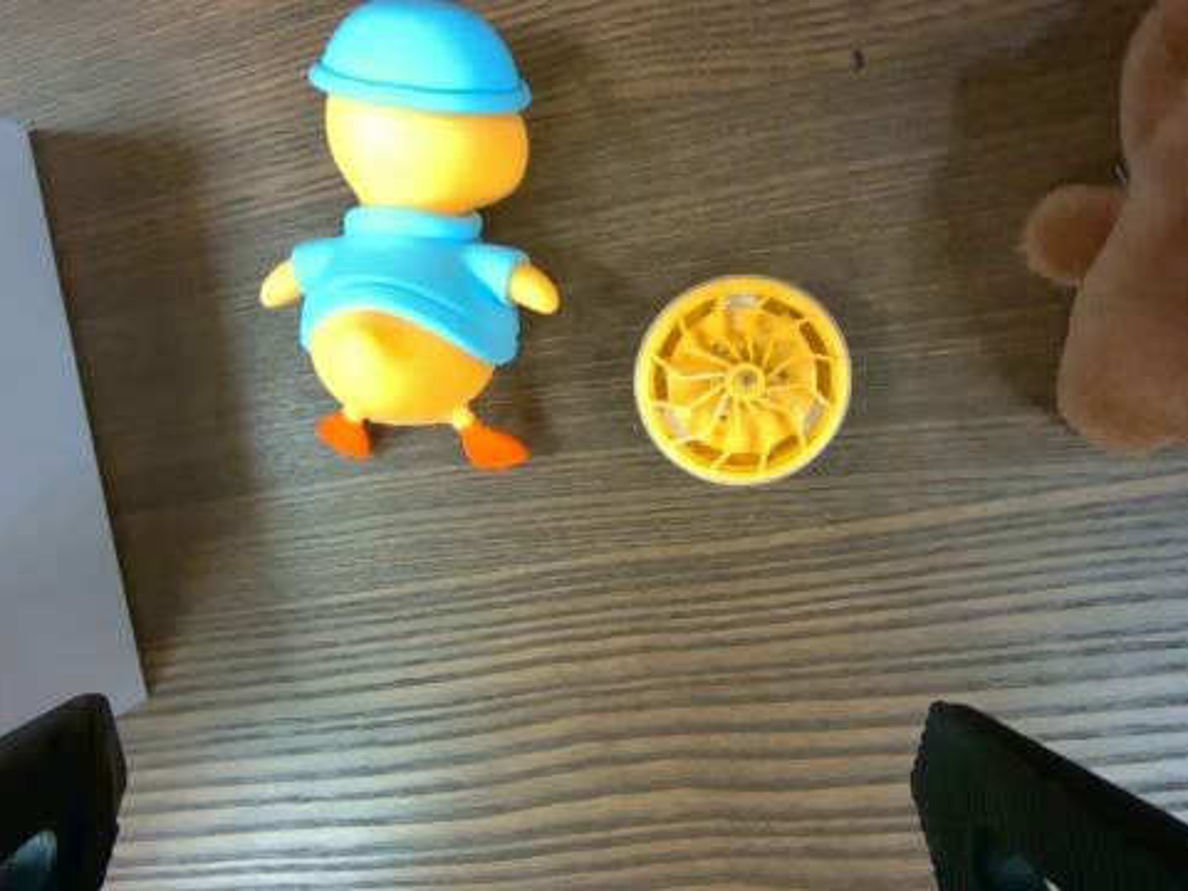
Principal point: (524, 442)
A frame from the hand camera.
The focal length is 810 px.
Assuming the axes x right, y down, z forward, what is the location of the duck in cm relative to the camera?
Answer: -2.5, -3.5, 19.1
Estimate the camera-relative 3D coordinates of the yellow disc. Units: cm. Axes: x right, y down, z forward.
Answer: 5.2, -1.9, 19.2
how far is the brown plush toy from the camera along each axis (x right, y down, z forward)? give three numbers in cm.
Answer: 12.6, -3.7, 15.2
